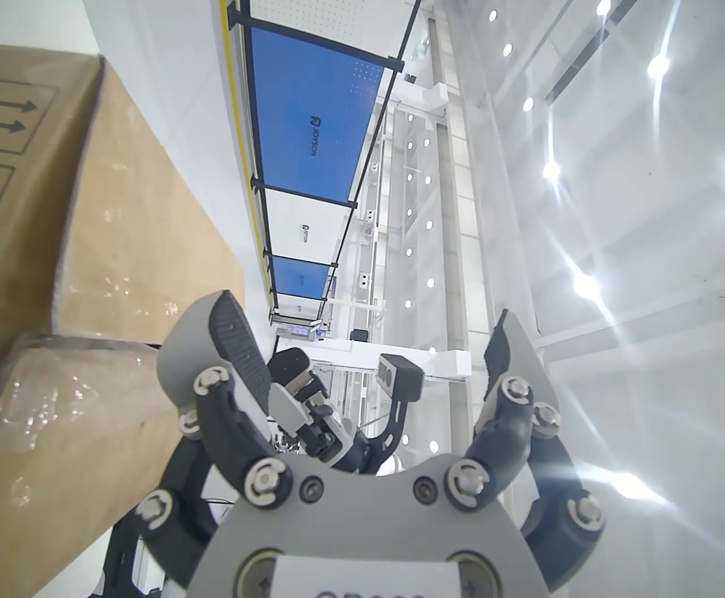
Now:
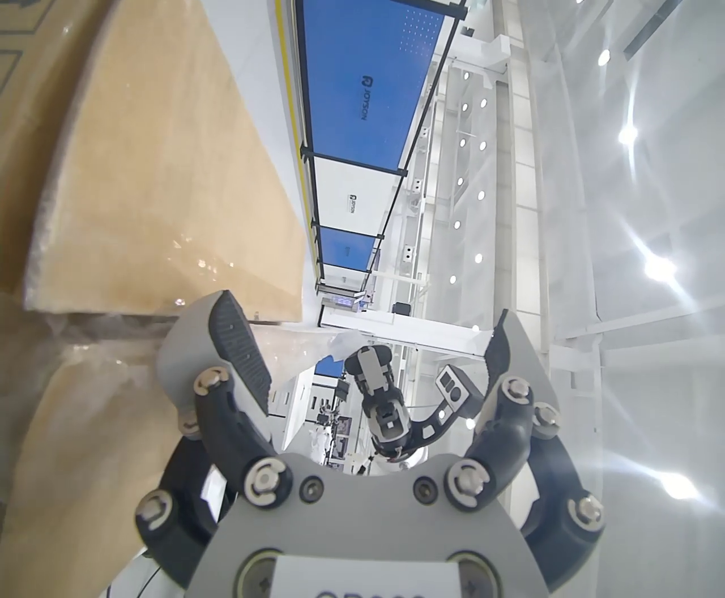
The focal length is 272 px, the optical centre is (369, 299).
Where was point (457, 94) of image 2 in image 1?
[403, 134]
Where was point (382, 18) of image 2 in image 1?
[328, 66]
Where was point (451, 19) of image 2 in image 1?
[390, 70]
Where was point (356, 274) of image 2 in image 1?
[311, 303]
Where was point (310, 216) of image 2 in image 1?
[262, 246]
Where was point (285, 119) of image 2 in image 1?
[236, 152]
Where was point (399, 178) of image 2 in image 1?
[349, 209]
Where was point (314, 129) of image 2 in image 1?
[263, 160]
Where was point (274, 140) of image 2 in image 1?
[224, 172]
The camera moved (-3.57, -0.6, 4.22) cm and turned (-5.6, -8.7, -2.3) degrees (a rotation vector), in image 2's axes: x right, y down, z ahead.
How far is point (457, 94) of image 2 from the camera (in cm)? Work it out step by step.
Same point in image 1: (403, 134)
Lens distortion: small
Corrected for the turn = (403, 134) rotated by (5.6, 8.7, 2.3) degrees = (458, 91)
Shift in y = 91 − 94 = -3 px, too small to triangulate
Depth ≈ 870.1 cm
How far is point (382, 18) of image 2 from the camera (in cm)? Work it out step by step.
Same point in image 1: (328, 66)
Lens distortion: too large to triangulate
Depth ≈ 170.1 cm
